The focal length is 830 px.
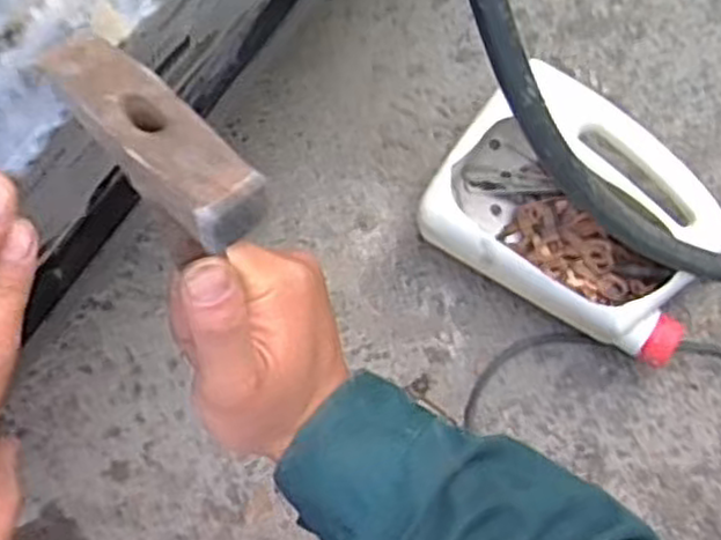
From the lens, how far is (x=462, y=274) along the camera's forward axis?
72.0cm

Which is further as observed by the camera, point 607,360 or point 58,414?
point 58,414

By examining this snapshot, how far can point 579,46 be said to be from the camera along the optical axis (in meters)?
0.739

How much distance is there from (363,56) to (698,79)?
1.020ft

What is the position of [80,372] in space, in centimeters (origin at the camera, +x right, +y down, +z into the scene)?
(-23.1, 8.5, 76.1)

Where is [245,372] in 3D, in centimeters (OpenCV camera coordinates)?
(-4.6, 4.2, 36.1)

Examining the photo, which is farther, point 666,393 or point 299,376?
point 666,393

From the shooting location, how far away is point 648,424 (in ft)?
2.196

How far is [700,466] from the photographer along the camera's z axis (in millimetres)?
655

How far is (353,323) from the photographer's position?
73.7 cm

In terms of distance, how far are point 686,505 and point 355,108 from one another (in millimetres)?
449

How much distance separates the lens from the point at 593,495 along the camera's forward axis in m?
0.404

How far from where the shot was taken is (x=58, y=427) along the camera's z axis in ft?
2.483

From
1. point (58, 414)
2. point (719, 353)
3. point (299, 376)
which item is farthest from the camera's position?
point (58, 414)

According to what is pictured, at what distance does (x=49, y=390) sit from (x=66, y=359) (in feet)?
0.095

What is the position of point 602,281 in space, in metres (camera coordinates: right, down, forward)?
(0.203, 0.010, 0.678)

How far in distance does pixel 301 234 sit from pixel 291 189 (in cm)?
4.4

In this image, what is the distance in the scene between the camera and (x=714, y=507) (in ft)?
2.123

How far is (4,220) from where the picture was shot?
307mm

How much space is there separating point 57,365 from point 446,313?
33.2cm

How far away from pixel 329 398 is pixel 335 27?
482 mm

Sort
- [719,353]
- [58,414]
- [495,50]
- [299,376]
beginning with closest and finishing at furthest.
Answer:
[299,376]
[495,50]
[719,353]
[58,414]

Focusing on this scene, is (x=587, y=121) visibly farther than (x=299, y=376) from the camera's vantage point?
Yes
